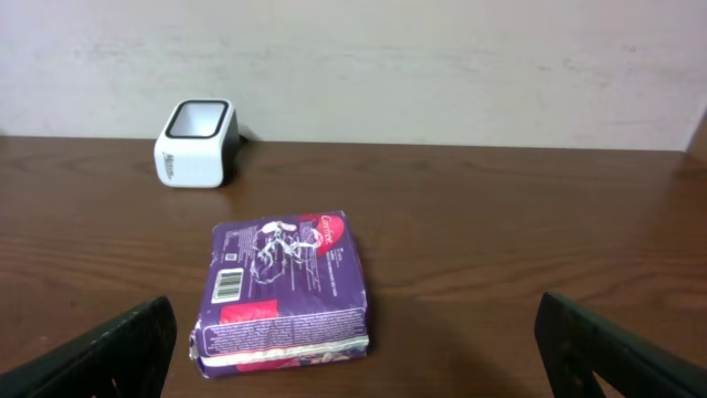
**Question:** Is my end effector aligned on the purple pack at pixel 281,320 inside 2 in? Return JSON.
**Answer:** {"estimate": false}

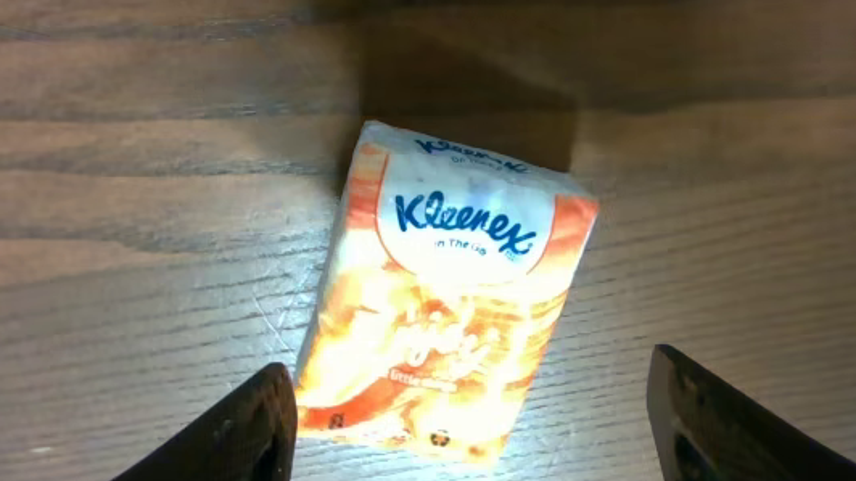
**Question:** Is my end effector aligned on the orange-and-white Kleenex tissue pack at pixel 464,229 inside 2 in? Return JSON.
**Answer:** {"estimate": true}

